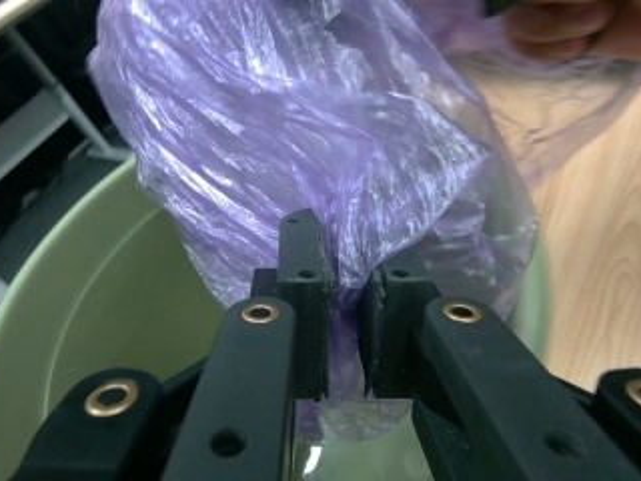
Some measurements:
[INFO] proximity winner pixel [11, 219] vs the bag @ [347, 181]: the bag @ [347, 181]
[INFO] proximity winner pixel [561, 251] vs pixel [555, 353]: pixel [555, 353]
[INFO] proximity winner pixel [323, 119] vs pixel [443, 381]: pixel [443, 381]
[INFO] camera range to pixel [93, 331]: 21.7 cm
